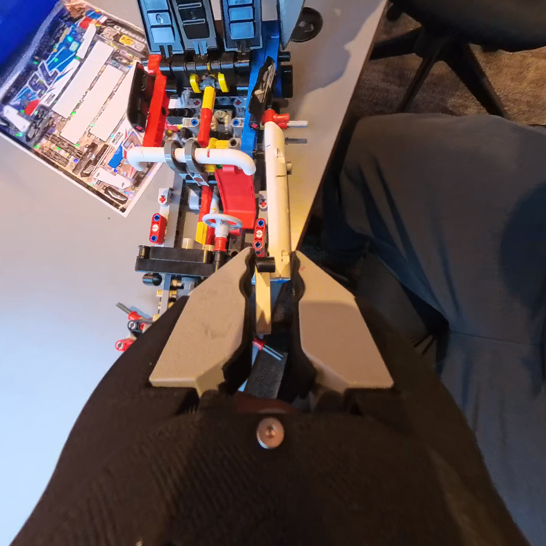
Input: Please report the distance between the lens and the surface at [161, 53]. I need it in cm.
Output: 15.0 cm
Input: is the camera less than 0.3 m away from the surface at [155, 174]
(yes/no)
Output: Yes
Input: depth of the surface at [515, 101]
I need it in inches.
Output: 33.0 in
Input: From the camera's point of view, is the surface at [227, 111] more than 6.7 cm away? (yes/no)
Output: Yes
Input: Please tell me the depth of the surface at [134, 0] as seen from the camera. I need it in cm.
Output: 22.8 cm
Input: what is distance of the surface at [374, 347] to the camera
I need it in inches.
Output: 2.9 in
